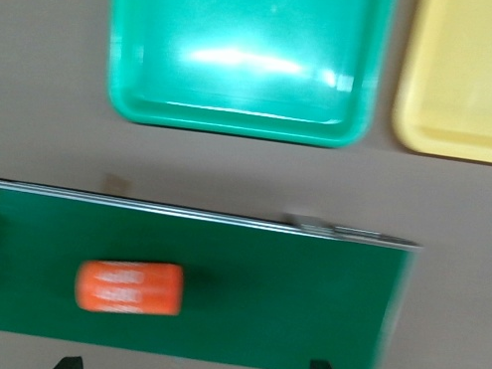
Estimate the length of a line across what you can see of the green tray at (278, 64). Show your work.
Physical span: about 25.5 cm
Edges: (109, 67), (380, 67)
Apparent span = 380 - 109 = 271 px
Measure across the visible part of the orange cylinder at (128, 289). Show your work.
Physical span: about 4.0 cm
Edges: (127, 312), (130, 262)
Apparent span = sqrt((130 - 127)^2 + (312 - 262)^2) = 50 px
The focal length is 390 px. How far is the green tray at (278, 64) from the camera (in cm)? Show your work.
Distance = focal length * physical span / apparent span = 390 * 25.5 / 271 = 36.7 cm
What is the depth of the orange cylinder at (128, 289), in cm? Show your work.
Distance = focal length * physical span / apparent span = 390 * 4.0 / 50 = 31.2 cm
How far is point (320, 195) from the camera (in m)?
0.414
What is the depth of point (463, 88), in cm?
38.0
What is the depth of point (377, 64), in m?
0.358
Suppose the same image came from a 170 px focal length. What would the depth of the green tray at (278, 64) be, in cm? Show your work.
Distance = focal length * physical span / apparent span = 170 * 25.5 / 271 = 16.0 cm
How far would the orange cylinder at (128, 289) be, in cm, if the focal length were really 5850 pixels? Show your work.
Distance = focal length * physical span / apparent span = 5850 * 4.0 / 50 = 468.0 cm
